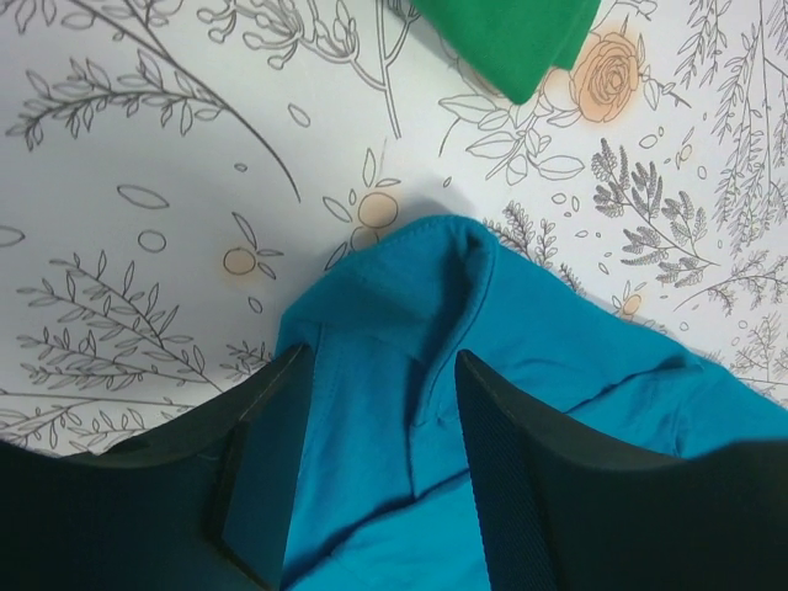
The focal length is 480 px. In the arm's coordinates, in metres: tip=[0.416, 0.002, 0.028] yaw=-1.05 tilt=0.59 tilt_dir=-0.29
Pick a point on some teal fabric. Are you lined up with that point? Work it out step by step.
Teal fabric: pixel (384, 516)
Where the gripper would land: (366, 342)
Offset right in the image ~ 0.007 m
Offset up in the image ~ -0.088 m
Image right, in the arm's axes = (cos(yaw), sin(yaw)) = (cos(-1.05), sin(-1.05)) = (0.498, -0.867)
Image up, in the arm's axes = (-sin(yaw), cos(yaw)) = (0.867, 0.498)
Move = offset right * image right + offset up * image up = 0.007 * (0.498, -0.867) + (-0.088) * (0.867, 0.498) = (-0.073, -0.050) m
Target = tip + move = (0.416, 0.002) + (-0.073, -0.050) = (0.343, -0.048) m
Distance to move = sqrt((-0.073)**2 + (-0.050)**2) = 0.088 m
Lined up (within 0.02 m)? 0.088 >= 0.02, so no
